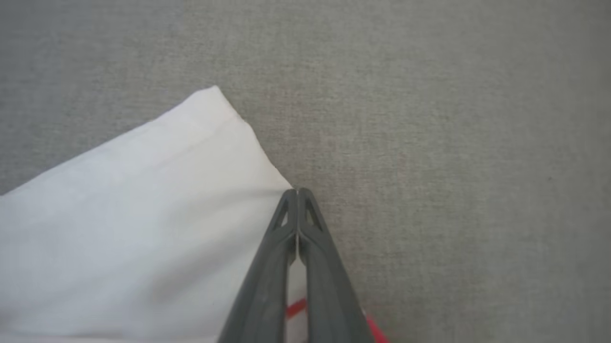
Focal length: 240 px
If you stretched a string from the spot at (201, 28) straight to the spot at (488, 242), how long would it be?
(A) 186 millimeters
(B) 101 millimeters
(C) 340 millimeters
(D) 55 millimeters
A
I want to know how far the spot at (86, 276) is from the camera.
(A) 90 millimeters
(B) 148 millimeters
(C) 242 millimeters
A
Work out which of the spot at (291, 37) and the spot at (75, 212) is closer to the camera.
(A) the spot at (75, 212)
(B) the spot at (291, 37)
A
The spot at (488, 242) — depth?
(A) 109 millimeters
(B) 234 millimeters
A
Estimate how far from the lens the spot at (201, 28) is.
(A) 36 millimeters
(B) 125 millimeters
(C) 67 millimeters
B
